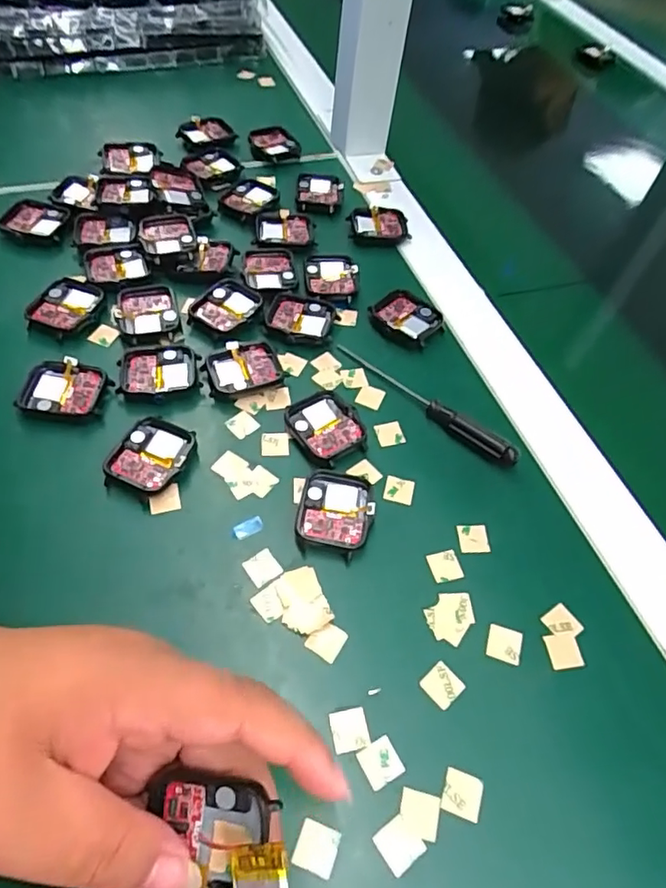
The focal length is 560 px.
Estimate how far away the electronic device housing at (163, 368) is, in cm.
33.5
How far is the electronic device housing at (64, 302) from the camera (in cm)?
36.0
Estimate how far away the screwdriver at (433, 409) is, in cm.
33.9
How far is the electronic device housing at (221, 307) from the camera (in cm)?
36.9
